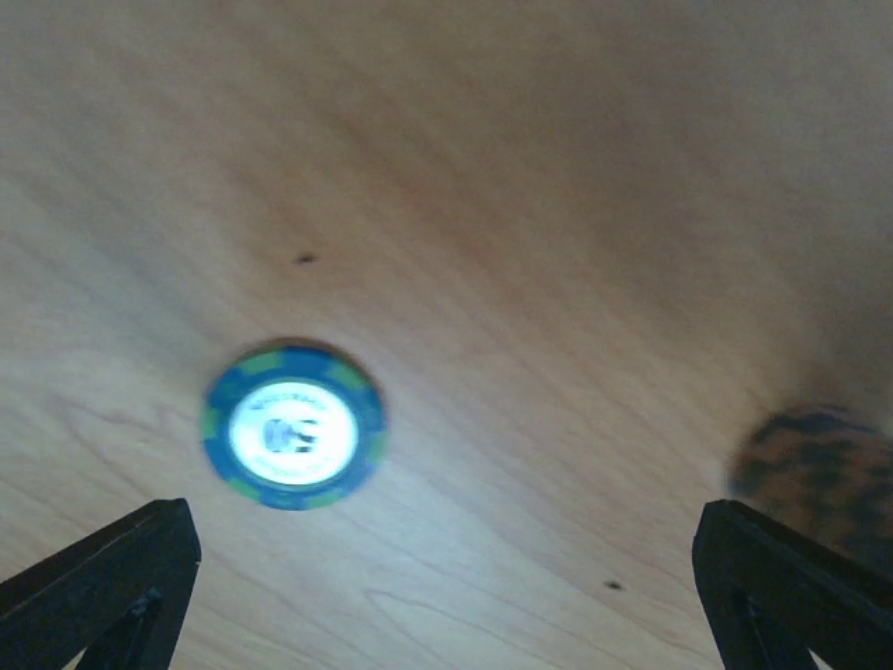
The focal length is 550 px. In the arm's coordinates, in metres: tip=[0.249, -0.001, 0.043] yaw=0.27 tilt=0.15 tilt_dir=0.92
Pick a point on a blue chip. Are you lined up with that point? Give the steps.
Blue chip: pixel (293, 425)
Spot straight below the gripper: (427, 439)
Offset right in the image ≈ -0.029 m
Offset up in the image ≈ 0.007 m
Image right, in the arm's axes = (cos(yaw), sin(yaw)) = (cos(0.27), sin(0.27)) = (0.964, 0.267)
Image up, in the arm's axes = (-sin(yaw), cos(yaw)) = (-0.267, 0.964)
Move = offset right * image right + offset up * image up = -0.029 * (0.964, 0.267) + 0.007 * (-0.267, 0.964) = (-0.030, -0.001) m
Target = tip + move = (0.249, -0.001) + (-0.030, -0.001) = (0.219, -0.002) m
Length of the move = sqrt((-0.030)^2 + (-0.001)^2) = 0.030 m
Lined up (within 0.02 m)? 0.030 >= 0.02, so no
